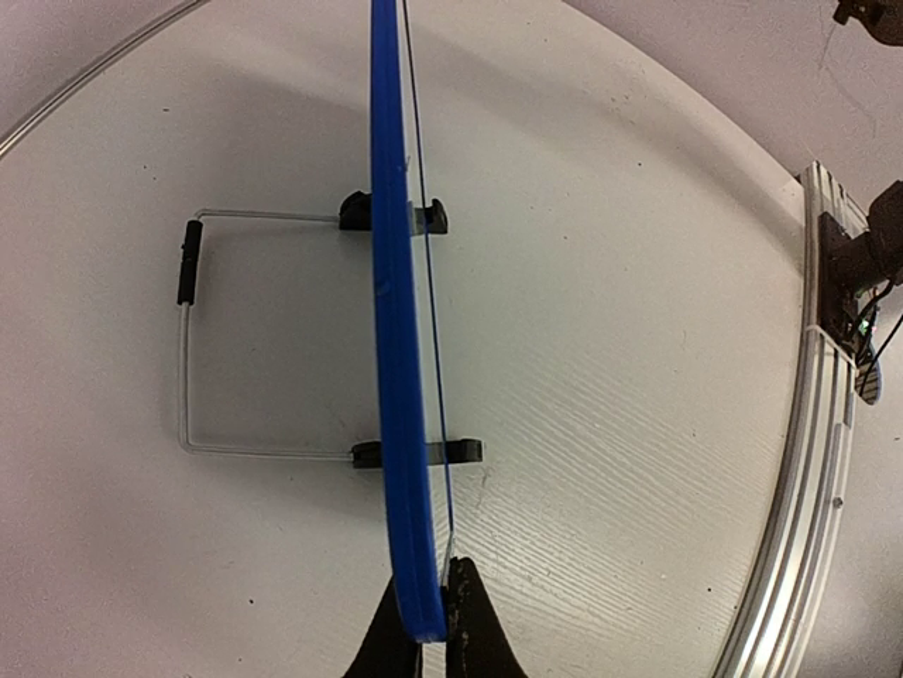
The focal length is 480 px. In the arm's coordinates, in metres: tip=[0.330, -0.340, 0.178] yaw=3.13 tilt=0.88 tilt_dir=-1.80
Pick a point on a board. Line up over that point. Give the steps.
Board: pixel (397, 353)
Going straight down, the gripper lands at: (364, 543)
Offset right in the image ≈ -0.017 m, after correcting for the viewing angle (in raw pixels, the point is right of the landing spot)
Offset up in the image ≈ 0.032 m
Image right, in the arm's axes = (cos(yaw), sin(yaw)) = (cos(3.13), sin(3.13)) = (-1.000, 0.012)
Image up, in the arm's axes = (-sin(yaw), cos(yaw)) = (-0.012, -1.000)
Move = offset right × image right + offset up × image up = -0.017 × (-1.000, 0.012) + 0.032 × (-0.012, -1.000) = (0.017, -0.032) m
Goal = tip + move = (0.330, -0.340) + (0.017, -0.032) = (0.347, -0.372) m
Distance to move = √(0.017² + (-0.032)²) = 0.036 m
Lined up before the move (within 0.02 m)? 0.036 ≥ 0.02, so no
